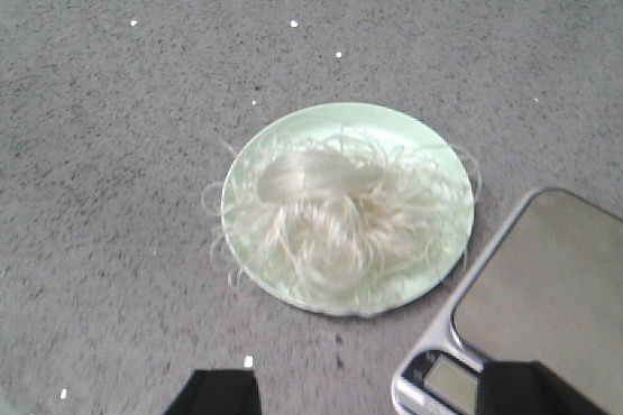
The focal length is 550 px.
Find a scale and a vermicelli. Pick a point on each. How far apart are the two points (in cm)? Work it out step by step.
Scale: pixel (573, 315), depth: about 35.0 cm
Vermicelli: pixel (338, 214), depth: about 33.7 cm
Offset across the image: about 16.0 cm
Depth offset = 35.0 - 33.7 = 1.3 cm
Straight-line distance = sqrt(offset across the image^2 + depth offset^2) = sqrt(16.0^2 + 1.3^2) = 16.1 cm
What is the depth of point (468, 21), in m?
0.524
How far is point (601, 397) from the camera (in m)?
0.327
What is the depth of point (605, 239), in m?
0.375
